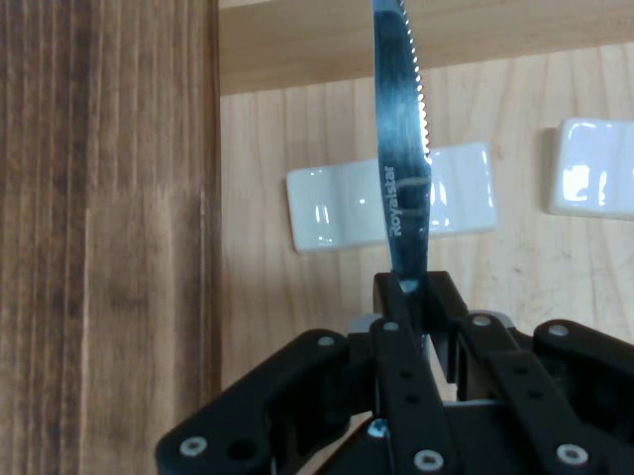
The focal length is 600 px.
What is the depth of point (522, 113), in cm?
30.0
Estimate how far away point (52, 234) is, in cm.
23.2
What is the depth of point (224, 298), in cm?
32.3
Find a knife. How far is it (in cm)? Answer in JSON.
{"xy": [401, 124], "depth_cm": 18.2}
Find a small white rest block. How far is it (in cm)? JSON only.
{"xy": [592, 185], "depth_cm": 27.5}
